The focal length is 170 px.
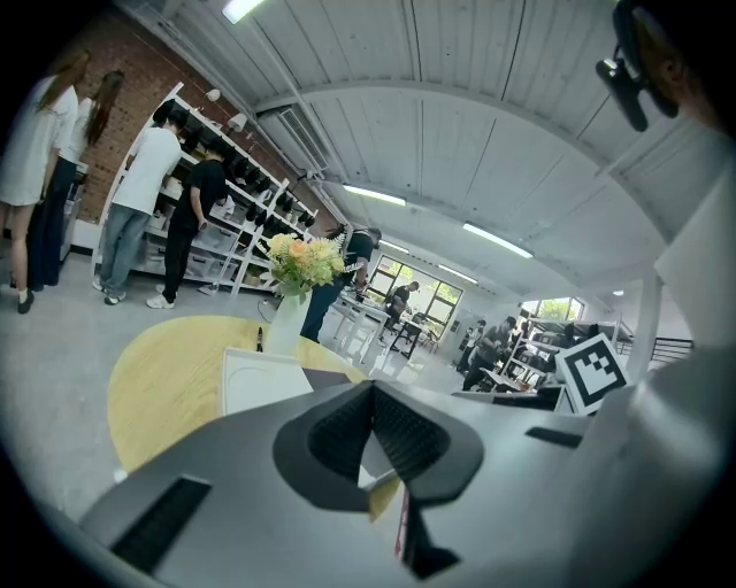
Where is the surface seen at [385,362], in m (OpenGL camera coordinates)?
(0.297, -1.111, -2.795)

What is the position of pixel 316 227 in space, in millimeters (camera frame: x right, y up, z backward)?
(-1280, 1714, -4079)

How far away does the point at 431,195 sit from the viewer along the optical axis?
2573 millimetres

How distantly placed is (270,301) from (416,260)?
3786mm

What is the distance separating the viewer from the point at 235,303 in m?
2.04

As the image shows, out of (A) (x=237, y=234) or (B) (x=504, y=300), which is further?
(B) (x=504, y=300)

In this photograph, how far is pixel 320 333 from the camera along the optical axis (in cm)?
266.8

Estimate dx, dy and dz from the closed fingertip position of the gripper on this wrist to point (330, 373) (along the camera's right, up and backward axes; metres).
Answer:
(-0.091, -0.119, -0.251)

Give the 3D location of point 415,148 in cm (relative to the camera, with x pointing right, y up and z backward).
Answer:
(60.7, 189.0, -178.0)

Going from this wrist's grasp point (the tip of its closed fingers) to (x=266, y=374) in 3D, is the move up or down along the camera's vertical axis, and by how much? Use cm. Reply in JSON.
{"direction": "down", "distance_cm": 6.7}

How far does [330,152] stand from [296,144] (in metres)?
0.56

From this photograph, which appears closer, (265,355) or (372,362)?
(265,355)

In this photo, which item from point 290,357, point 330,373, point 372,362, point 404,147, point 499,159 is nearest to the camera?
point 290,357

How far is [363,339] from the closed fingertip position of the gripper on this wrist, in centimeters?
346.1

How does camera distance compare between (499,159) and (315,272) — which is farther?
(499,159)

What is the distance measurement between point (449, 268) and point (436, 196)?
225.7cm

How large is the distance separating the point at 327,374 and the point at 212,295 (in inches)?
98.04

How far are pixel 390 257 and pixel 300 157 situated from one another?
332.3 cm

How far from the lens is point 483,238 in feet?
9.40

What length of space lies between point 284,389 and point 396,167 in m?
3.02

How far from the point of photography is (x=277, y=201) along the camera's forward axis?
2342 millimetres

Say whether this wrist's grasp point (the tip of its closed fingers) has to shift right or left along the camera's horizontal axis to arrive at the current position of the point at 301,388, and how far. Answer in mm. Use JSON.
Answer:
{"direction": "left", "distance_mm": 112}

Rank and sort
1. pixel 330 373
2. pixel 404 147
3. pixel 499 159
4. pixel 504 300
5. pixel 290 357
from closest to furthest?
pixel 290 357 < pixel 330 373 < pixel 499 159 < pixel 404 147 < pixel 504 300

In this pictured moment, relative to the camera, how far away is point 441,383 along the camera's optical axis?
2927 millimetres

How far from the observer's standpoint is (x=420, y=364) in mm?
3456

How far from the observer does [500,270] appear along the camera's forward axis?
3583 millimetres

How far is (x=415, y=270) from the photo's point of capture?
15.800 ft
